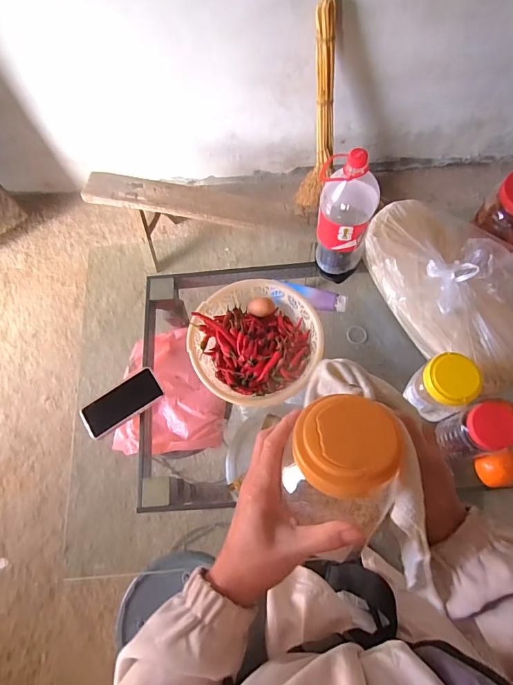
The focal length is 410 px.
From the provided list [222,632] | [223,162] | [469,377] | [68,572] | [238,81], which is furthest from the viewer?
[223,162]

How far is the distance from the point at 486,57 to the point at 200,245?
3.831 ft

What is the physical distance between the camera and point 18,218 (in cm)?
165.5

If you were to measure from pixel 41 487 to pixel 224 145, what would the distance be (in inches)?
54.47

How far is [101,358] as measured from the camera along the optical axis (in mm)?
1519

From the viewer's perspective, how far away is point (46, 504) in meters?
1.331

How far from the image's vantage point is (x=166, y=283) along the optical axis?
0.958 m

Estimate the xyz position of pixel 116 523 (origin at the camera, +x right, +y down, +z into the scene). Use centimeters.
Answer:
(-44.4, 57.4, 130.5)

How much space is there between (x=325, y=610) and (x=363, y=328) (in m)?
1.189

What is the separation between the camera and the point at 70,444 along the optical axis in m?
1.389

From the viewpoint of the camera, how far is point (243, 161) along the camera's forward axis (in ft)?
5.513

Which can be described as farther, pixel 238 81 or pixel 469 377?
pixel 238 81

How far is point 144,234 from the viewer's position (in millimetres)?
1511

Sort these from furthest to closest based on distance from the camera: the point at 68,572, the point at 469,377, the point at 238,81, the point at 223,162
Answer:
1. the point at 223,162
2. the point at 238,81
3. the point at 68,572
4. the point at 469,377

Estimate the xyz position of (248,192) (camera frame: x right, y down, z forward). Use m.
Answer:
(-0.035, -0.665, 1.818)

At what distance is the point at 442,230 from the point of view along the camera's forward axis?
0.861 meters

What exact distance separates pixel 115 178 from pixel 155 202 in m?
0.172

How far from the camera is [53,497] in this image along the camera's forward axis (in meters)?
1.336

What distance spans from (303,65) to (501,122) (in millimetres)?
818

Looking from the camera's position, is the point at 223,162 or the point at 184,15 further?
the point at 223,162

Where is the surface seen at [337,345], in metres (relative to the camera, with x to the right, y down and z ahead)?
(0.306, 0.012, 1.561)

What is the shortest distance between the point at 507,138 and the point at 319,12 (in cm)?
94.8

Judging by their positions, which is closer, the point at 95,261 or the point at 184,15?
the point at 184,15
